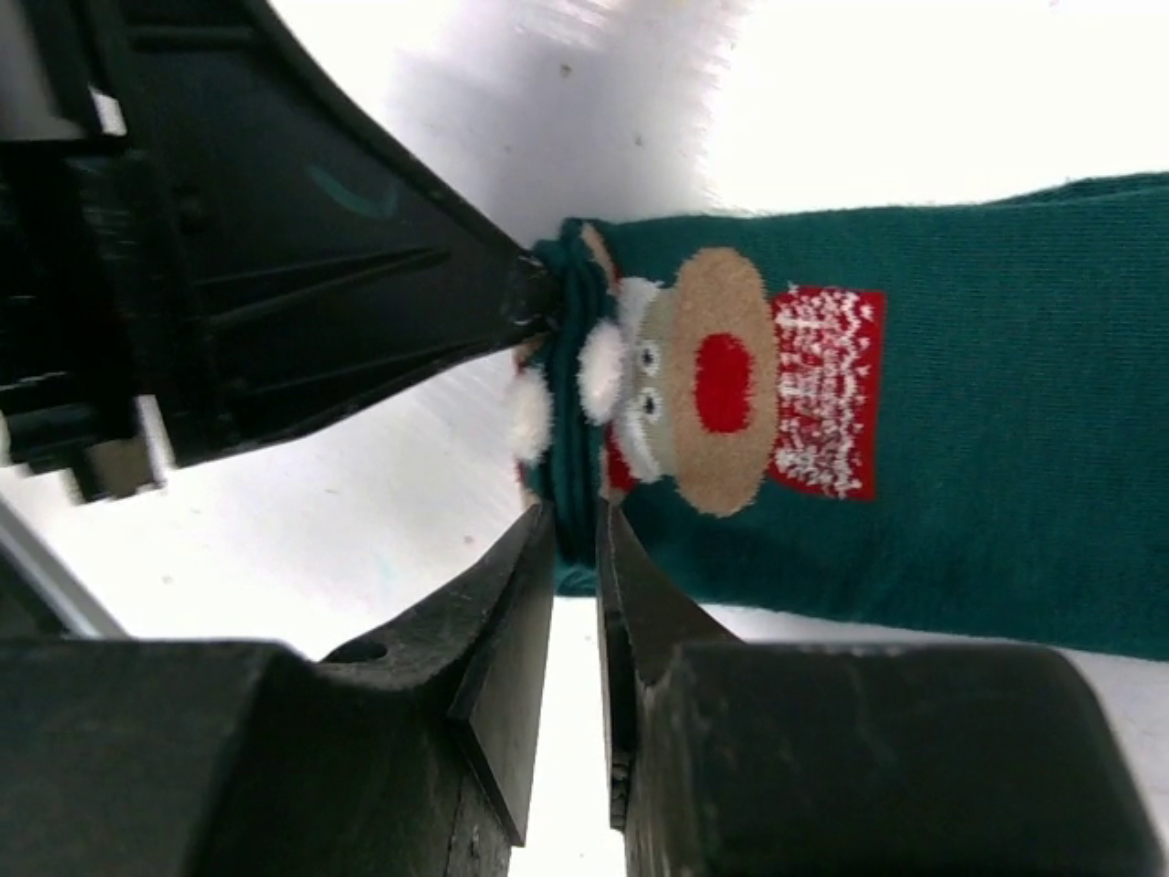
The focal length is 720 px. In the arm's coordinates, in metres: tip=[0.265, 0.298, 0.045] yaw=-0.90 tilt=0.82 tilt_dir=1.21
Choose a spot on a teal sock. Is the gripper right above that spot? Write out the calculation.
Teal sock: at (883, 415)
Going straight down, the gripper lands at: (623, 498)
Offset right in the image ~ 0.056 m
Offset up in the image ~ 0.023 m
Image right, in the arm's axes = (cos(yaw), sin(yaw)) = (cos(-0.90), sin(-0.90)) = (0.622, -0.783)
Image up, in the arm's axes = (-sin(yaw), cos(yaw)) = (0.783, 0.622)
Move = offset right * image right + offset up * image up = 0.056 * (0.622, -0.783) + 0.023 * (0.783, 0.622) = (0.053, -0.030) m
Target = tip + move = (0.265, 0.298) + (0.053, -0.030) = (0.318, 0.268) m
Distance to move = sqrt(0.053**2 + (-0.030)**2) = 0.061 m
Lined up (within 0.02 m)? 0.061 >= 0.02, so no
